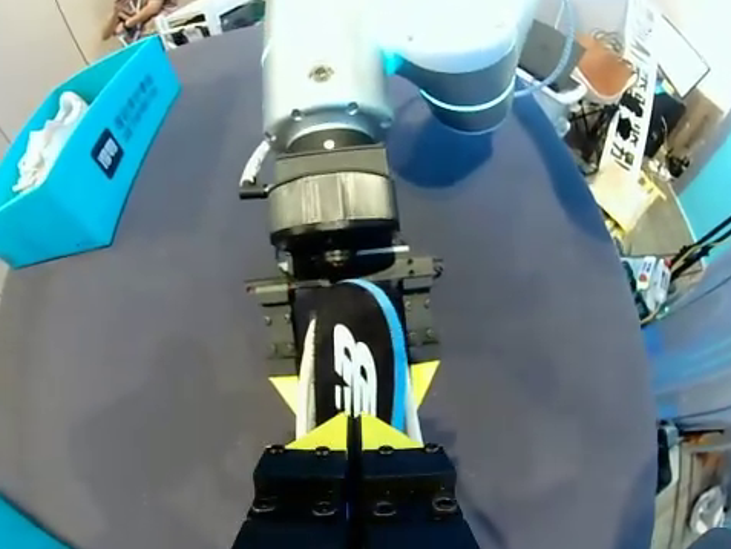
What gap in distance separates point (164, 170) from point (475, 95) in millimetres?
402

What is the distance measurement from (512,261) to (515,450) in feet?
0.60

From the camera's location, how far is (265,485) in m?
0.07

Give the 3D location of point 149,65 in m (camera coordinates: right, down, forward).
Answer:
(-0.352, -0.354, 0.363)

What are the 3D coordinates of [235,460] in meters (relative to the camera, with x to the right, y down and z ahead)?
(-0.111, 0.159, 0.229)

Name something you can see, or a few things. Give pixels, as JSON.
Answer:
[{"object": "blue-edged insole", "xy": [356, 359]}]

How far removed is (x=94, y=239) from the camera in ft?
1.01

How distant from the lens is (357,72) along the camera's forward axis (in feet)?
0.60

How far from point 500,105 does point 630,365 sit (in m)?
0.30

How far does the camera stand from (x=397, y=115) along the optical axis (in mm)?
410

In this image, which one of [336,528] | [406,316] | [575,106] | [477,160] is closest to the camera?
[336,528]

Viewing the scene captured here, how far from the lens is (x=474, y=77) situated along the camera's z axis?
206 millimetres

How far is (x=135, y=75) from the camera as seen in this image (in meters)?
0.33

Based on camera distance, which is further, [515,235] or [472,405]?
[515,235]

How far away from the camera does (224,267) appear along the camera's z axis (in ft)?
1.01

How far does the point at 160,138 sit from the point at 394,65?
40.4 cm

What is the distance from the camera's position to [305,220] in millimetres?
141

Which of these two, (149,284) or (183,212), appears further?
(183,212)
